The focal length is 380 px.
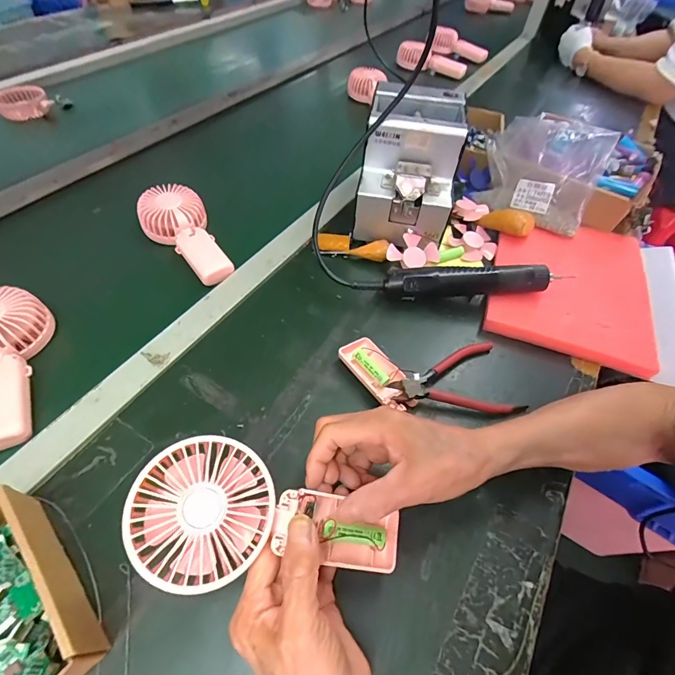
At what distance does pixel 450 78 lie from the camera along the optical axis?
2.983ft

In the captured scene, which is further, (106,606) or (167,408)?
(167,408)

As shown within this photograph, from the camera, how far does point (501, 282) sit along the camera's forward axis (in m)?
0.46

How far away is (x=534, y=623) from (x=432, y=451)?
0.17m

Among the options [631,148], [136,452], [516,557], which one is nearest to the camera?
[516,557]

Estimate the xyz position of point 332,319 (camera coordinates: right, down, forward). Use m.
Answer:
(-0.006, -0.022, 0.463)

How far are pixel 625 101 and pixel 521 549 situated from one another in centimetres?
107.1

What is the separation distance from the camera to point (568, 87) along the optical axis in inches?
34.28

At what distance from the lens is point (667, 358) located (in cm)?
74.0

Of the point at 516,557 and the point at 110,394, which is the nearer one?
the point at 516,557

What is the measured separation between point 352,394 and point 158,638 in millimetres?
248

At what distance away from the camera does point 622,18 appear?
0.99 metres

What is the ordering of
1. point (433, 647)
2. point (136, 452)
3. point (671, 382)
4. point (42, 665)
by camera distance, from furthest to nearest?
point (671, 382)
point (136, 452)
point (433, 647)
point (42, 665)

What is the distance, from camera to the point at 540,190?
525 mm

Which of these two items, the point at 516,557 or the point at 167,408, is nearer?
the point at 516,557

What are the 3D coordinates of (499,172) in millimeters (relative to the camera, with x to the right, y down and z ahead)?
(247, -252, 575)

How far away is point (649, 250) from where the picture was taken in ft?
2.42

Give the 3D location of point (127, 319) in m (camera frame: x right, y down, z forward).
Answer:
(-0.406, -0.035, 0.728)

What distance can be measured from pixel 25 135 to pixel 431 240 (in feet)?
2.66

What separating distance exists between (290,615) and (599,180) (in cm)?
63.4

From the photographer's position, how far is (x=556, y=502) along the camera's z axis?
1.123ft

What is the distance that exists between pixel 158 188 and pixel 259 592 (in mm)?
505

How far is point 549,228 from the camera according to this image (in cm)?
53.4
